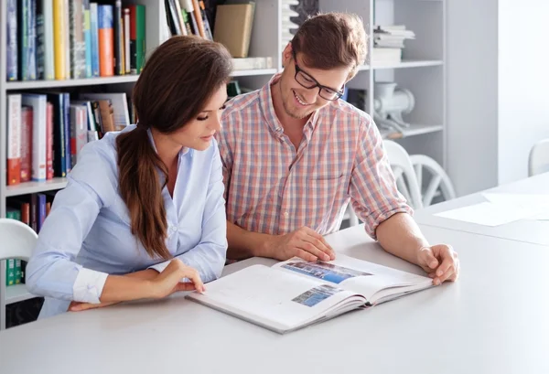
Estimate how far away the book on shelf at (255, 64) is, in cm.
294.3
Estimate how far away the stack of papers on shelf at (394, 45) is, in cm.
355.5
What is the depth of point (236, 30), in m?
2.98
